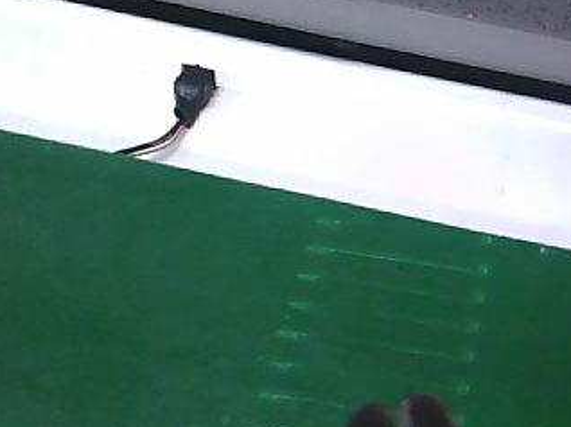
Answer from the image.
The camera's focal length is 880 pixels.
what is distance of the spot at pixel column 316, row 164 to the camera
Roughly 20.2 inches
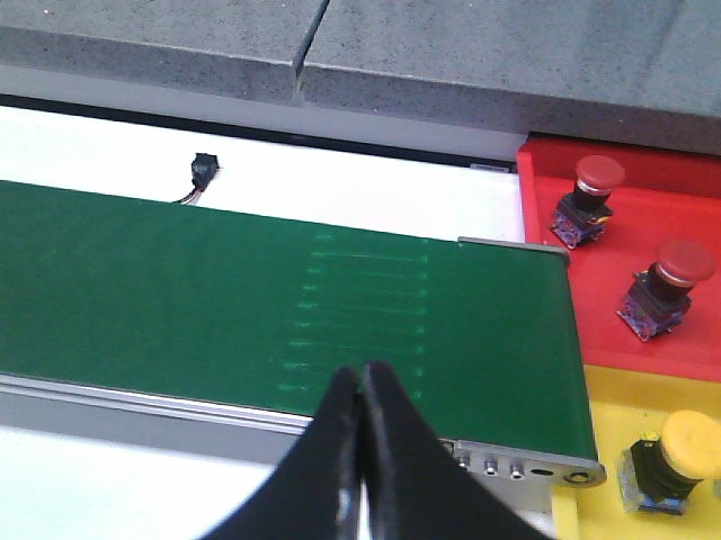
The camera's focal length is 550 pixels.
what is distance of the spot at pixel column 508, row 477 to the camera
Roughly 11.8 inches
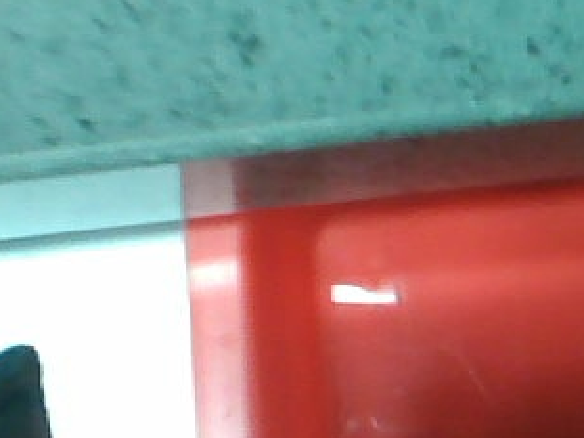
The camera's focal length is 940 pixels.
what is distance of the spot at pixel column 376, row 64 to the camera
Roughly 5.2 inches
